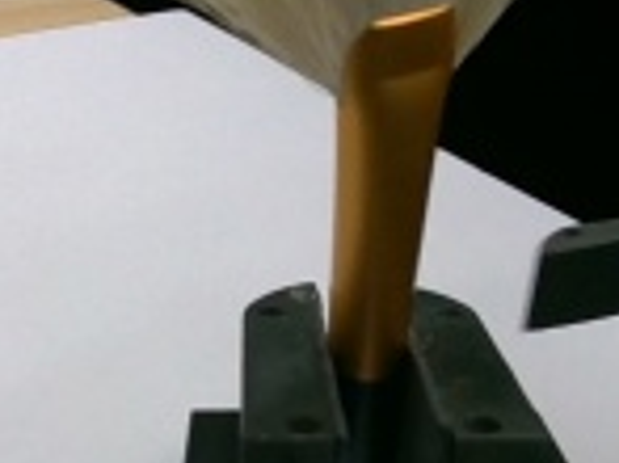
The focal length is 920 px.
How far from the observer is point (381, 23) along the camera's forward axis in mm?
80

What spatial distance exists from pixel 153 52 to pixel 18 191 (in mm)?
209

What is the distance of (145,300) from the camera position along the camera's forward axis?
1.182 ft

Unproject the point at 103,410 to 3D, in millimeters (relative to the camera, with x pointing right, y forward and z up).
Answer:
(-69, 302, -60)

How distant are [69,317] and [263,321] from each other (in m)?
0.242

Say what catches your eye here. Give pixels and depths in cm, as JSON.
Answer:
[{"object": "makeup brush", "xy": [385, 191], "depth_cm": 8.8}]

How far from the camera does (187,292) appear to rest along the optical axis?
1.227 ft

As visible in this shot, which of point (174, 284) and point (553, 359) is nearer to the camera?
point (174, 284)

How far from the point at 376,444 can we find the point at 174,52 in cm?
52.0

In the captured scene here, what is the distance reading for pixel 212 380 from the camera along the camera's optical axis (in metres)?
0.331

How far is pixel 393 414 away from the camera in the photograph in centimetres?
10.2

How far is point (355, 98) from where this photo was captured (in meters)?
0.084

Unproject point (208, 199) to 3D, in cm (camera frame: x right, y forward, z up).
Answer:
(-4.9, 44.4, 1.5)

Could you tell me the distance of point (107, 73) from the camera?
0.534 metres

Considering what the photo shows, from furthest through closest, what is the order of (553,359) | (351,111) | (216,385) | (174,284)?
(553,359)
(174,284)
(216,385)
(351,111)

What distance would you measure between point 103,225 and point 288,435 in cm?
33.2

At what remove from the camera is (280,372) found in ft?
0.299

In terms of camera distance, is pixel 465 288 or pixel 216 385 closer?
pixel 216 385
